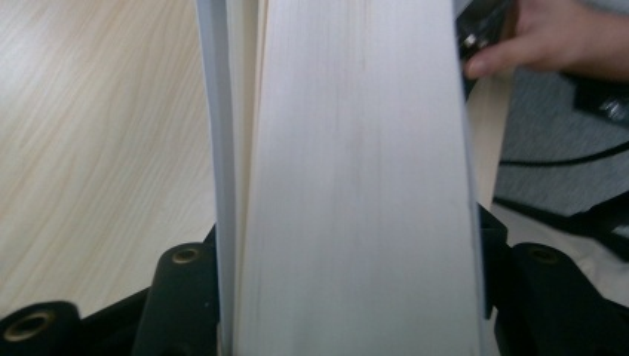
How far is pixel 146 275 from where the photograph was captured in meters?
0.27

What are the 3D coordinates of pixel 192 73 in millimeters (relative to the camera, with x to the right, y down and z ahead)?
(-123, -105, 321)

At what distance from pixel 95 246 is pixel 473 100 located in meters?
0.38

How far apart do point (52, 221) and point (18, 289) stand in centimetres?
5.6

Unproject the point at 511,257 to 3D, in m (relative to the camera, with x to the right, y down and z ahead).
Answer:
(0.045, 0.018, 0.074)

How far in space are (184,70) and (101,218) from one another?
0.524ft

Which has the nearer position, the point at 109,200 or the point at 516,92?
the point at 109,200

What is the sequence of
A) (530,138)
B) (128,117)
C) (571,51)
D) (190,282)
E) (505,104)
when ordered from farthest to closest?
(530,138) → (505,104) → (128,117) → (571,51) → (190,282)

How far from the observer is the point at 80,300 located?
25.7 cm

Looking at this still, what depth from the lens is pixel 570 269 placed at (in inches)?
2.70

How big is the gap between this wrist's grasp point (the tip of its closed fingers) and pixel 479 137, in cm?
26.5

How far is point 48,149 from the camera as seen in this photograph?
0.29m

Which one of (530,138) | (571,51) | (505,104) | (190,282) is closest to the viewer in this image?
(190,282)

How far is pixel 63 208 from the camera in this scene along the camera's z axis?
0.907ft

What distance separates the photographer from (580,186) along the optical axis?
1085 mm

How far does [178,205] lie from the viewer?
0.28m

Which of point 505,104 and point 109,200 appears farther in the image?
point 505,104

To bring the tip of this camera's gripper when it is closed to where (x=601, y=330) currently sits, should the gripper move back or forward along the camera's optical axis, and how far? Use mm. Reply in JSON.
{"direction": "back", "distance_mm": 59}

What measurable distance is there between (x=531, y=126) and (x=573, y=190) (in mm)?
253

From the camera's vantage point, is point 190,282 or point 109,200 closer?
point 190,282

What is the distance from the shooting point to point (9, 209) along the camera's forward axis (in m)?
0.27

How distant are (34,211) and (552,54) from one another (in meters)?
0.46

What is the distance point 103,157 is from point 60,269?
9.9 centimetres

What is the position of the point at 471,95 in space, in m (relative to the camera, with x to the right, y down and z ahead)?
(0.161, -0.086, 0.332)

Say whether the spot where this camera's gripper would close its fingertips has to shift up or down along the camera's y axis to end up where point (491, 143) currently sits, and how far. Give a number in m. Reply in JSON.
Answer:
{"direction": "up", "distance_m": 0.043}

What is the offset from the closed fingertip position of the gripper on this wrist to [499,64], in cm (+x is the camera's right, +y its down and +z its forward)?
(13.7, -9.8, 14.1)

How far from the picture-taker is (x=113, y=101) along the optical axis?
30.7cm
